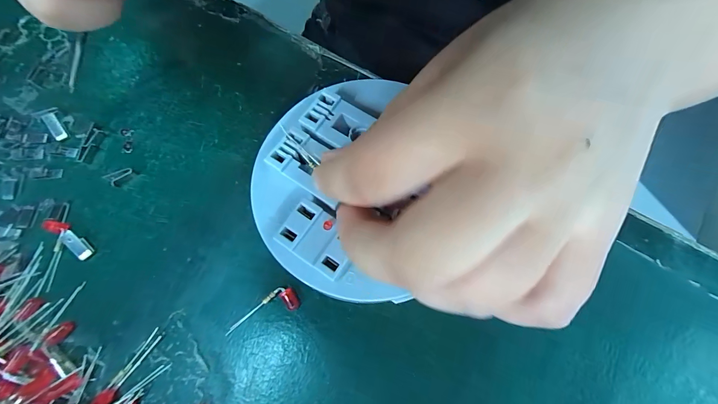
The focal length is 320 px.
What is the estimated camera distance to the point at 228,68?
18.0 cm

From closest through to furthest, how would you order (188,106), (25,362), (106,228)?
(25,362), (106,228), (188,106)

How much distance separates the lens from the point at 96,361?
129mm

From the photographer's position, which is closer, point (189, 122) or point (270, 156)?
point (270, 156)

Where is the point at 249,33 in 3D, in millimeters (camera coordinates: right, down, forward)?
(-64, -100, 187)

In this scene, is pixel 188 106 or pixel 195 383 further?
pixel 188 106

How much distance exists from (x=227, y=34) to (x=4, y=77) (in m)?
0.13

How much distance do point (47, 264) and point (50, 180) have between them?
4.3cm

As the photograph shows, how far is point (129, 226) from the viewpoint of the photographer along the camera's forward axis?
0.15m

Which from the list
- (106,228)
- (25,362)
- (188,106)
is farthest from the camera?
(188,106)

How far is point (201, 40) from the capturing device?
0.615 ft

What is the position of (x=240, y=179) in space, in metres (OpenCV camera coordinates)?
(-0.059, -0.011, 0.157)

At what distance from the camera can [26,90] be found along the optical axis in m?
0.17

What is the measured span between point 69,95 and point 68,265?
0.323 ft

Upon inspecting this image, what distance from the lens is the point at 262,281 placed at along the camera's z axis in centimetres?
14.0

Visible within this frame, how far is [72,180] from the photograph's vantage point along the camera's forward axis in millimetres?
158

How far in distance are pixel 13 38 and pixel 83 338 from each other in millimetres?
187

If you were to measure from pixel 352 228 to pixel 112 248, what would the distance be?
0.403 ft

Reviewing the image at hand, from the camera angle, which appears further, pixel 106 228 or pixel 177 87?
pixel 177 87

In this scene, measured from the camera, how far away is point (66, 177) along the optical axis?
0.519 feet

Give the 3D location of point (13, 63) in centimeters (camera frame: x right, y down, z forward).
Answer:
(-20.0, -8.0, 18.3)

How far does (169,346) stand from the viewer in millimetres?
132

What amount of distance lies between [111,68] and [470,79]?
20.5cm
